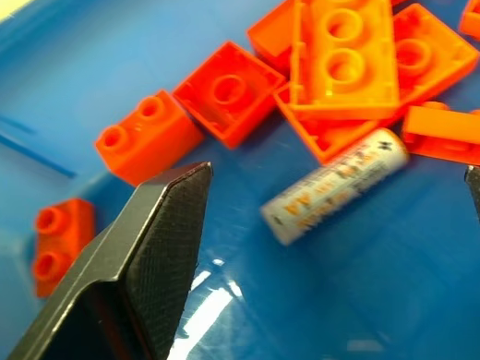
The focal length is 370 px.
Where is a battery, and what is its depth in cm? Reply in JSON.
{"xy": [293, 213], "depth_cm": 11.8}
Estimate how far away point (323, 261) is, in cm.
12.0
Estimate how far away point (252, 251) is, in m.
0.125
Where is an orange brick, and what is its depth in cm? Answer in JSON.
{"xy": [141, 147], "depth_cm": 12.6}
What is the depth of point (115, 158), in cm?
12.6
